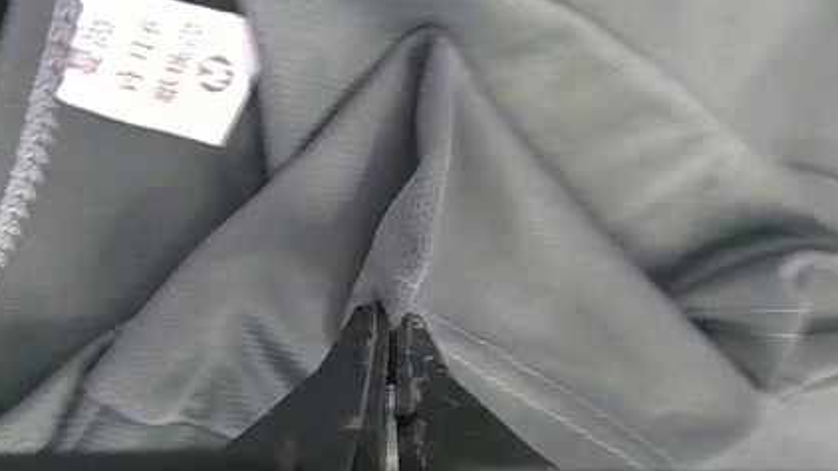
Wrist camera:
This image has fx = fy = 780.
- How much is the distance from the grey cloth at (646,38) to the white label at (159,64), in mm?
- Approximately 99 mm.
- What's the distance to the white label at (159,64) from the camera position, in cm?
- Its depth is about 13.2 cm.
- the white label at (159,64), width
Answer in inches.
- I'd say 1.2 in.
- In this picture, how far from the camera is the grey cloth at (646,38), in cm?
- About 16.4 cm.
